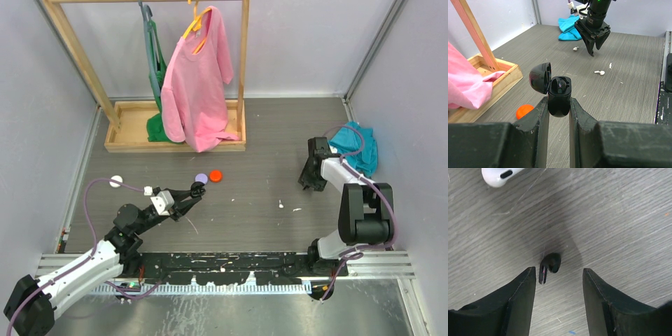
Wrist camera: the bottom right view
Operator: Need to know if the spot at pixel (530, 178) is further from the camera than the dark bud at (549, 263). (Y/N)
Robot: N.
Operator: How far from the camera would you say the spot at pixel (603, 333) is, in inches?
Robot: Looks like 3.0 in.
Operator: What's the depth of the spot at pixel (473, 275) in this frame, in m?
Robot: That's 0.161 m.
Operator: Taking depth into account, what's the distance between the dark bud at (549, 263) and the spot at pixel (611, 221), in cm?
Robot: 5.7 cm or so.
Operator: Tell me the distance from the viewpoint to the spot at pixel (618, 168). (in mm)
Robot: The camera is 125 mm from the spot at pixel (618, 168).
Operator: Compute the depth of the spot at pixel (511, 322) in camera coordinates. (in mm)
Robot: Depth: 78 mm.
